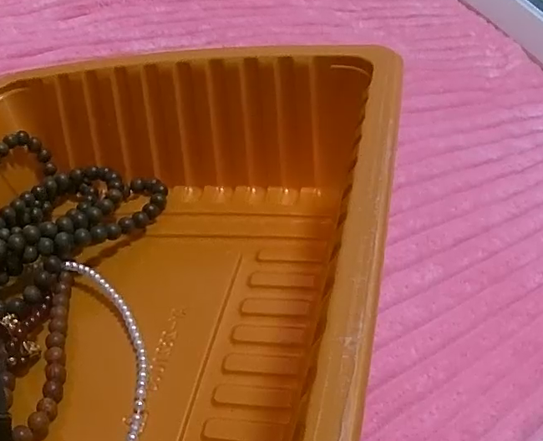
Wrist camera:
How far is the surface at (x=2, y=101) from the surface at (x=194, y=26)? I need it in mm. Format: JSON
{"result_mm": 227}
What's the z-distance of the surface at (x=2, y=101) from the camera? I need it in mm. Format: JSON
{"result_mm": 299}
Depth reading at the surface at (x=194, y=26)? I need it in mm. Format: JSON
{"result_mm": 492}
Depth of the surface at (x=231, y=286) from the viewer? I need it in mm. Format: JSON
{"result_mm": 248}
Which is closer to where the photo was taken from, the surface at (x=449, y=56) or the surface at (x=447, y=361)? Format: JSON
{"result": "surface at (x=447, y=361)"}
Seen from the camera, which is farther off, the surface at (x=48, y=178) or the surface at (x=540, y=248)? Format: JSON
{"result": "surface at (x=540, y=248)"}
